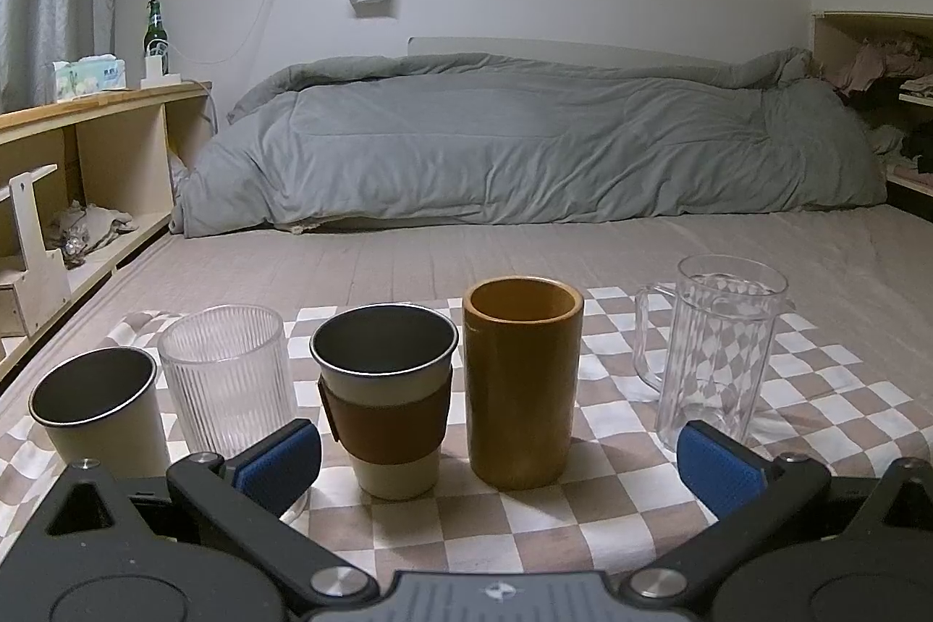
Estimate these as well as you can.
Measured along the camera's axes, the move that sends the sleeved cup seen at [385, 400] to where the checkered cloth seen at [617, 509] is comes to 13.1 cm right, 7.6 cm down and 3.5 cm forward.
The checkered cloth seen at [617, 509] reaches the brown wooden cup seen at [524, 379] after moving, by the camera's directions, 5.8 cm left, 8.5 cm up and 1.1 cm back.
